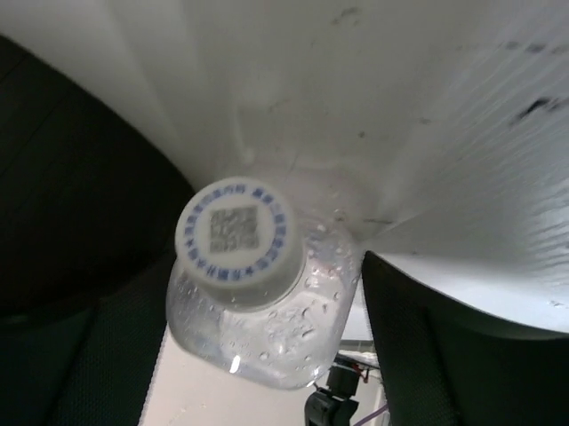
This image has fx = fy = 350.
- How far does the spot at pixel (132, 246) lie from the point of view of this shot, in millimetres? Roughly is fine. Digits only.
= 134
- How far is the spot at pixel (84, 69) from where the picture was taken, in millimetres? Roughly is fine. Digits only.
= 102
- Depth order question: does the spot at pixel (332, 290) come after the spot at pixel (268, 130) going away from the camera? Write 1 for yes and 0 for no.
= 1
- Estimate depth: the spot at pixel (424, 286). Measure in millimetres. Roughly is fine. Digits only.
= 104
- What distance separates the spot at pixel (233, 333) from the camera, in millimetres? Roughly is fine. Digits only.
= 116
- Measure the spot at pixel (268, 130) to the spot at pixel (132, 246), straight line. Measure in millimetres. Roughly is fine. Digits only.
= 75
